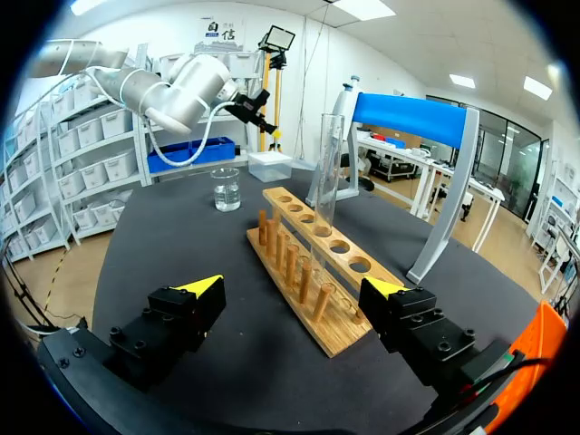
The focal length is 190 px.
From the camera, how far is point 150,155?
1373mm

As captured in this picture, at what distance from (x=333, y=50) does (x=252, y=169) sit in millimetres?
2979

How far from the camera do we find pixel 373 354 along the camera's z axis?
151 millimetres

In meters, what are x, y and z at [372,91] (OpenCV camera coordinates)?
(1.520, -2.315, 2.926)

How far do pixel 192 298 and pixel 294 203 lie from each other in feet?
0.68

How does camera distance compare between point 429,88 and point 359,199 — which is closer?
point 359,199

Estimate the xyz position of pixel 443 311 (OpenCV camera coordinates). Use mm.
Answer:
(215, 144, 183)

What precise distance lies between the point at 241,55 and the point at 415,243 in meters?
1.95

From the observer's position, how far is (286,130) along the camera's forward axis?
2461 millimetres

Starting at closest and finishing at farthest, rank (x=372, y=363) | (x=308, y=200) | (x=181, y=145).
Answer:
1. (x=372, y=363)
2. (x=308, y=200)
3. (x=181, y=145)

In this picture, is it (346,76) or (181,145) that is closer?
(181,145)

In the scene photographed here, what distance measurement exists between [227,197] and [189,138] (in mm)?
1903

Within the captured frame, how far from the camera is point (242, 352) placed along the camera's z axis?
0.507 ft

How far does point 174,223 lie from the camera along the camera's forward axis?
13.87 inches

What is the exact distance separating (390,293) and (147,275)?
12.52 inches

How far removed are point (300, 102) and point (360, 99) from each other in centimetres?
241.4

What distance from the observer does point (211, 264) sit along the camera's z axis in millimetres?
266

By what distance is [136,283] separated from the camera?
20.3cm

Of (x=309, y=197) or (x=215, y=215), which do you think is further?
(x=309, y=197)

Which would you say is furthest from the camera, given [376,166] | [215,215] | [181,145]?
[376,166]

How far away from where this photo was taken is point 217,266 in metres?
0.26

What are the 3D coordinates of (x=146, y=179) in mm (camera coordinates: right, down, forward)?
(-1357, -289, 1358)

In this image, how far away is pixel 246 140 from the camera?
2.23 metres
